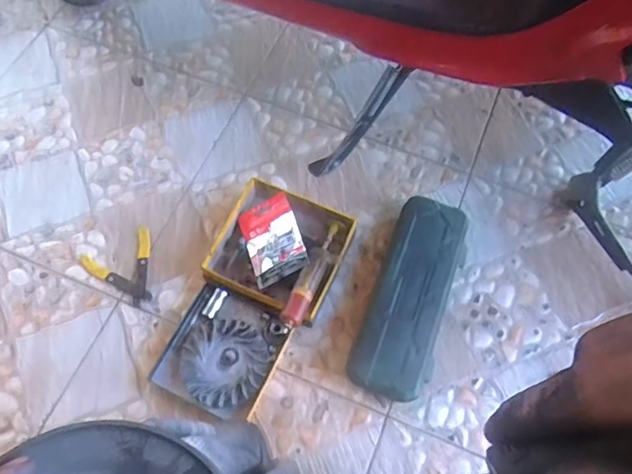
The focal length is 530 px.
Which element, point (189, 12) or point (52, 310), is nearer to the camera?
point (52, 310)

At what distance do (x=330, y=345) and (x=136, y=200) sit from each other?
377mm

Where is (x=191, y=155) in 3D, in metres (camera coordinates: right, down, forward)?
(-0.204, -0.134, 0.869)

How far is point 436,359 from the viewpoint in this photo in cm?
73.5

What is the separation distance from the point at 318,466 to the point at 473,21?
55.5cm

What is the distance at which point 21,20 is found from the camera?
3.229 ft

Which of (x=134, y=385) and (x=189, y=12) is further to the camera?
(x=189, y=12)

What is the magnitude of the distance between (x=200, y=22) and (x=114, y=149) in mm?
310

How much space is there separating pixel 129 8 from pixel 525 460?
1.057 meters

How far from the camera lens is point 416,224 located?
0.743 m

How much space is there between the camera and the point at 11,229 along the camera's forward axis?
0.806m

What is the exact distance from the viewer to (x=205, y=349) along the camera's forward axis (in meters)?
0.713

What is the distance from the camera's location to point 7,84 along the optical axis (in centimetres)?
92.3

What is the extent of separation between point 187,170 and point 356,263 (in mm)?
311

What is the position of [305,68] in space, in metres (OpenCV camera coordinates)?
(-0.019, -0.302, 0.952)

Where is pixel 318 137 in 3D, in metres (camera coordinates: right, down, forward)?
(0.003, -0.166, 0.889)

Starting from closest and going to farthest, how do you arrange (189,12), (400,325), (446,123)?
(400,325) < (446,123) < (189,12)

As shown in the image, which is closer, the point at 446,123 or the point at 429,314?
the point at 429,314

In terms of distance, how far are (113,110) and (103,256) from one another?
271 mm

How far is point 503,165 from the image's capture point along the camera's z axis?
88.7 cm

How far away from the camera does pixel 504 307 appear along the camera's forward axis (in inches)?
30.42

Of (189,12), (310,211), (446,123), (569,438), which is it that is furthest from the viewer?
(189,12)

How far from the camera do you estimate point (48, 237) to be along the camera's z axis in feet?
2.626
